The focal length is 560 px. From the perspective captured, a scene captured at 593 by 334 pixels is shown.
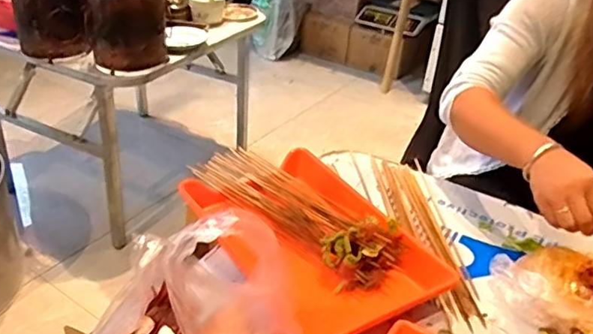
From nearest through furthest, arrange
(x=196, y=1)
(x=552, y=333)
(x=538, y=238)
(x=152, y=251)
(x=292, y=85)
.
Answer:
(x=152, y=251)
(x=552, y=333)
(x=538, y=238)
(x=196, y=1)
(x=292, y=85)

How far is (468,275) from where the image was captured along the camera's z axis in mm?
806

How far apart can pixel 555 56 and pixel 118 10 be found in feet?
2.791

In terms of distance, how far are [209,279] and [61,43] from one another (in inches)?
34.28

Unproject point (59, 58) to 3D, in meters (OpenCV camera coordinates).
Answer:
(-0.556, -0.253, 1.259)

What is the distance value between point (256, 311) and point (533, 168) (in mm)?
426

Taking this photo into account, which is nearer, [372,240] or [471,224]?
[372,240]

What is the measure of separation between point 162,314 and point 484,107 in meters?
0.556

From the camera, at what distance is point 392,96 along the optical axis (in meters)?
2.681

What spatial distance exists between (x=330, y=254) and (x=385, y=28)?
2.244m

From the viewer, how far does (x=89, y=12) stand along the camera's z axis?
3.934ft

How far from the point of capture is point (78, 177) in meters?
2.102

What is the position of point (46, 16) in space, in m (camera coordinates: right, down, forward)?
(-0.573, -0.344, 1.229)

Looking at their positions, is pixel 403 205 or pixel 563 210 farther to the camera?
pixel 403 205

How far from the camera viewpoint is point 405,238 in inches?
30.37

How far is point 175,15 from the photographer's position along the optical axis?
5.258 feet

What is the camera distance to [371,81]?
278.6 cm

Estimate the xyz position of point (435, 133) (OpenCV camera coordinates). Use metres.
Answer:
(0.306, -0.074, 1.276)

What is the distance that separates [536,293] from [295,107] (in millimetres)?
2036

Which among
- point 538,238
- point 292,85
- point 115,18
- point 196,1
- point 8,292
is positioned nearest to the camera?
point 538,238

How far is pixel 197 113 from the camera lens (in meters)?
2.468

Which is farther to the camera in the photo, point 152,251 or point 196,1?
point 196,1

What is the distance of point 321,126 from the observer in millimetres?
2509
